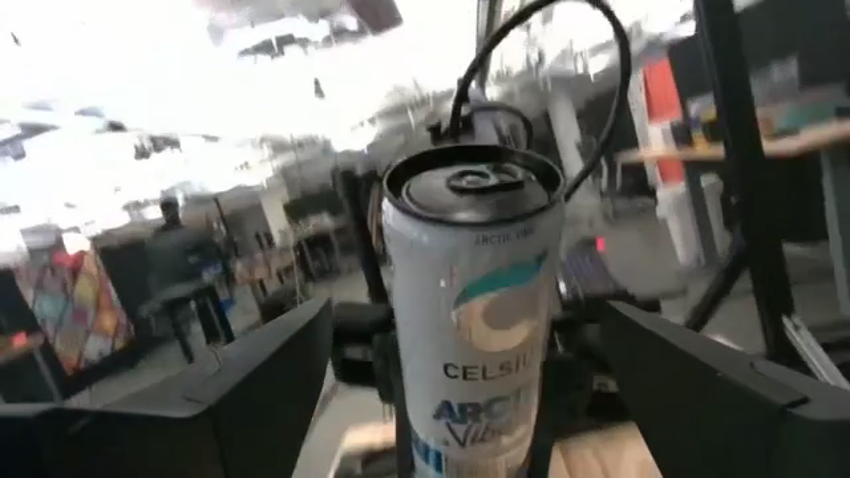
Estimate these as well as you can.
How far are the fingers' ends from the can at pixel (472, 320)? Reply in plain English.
Straight-line range from the fingertips to the can at pixel (472, 320): 0.030 m.

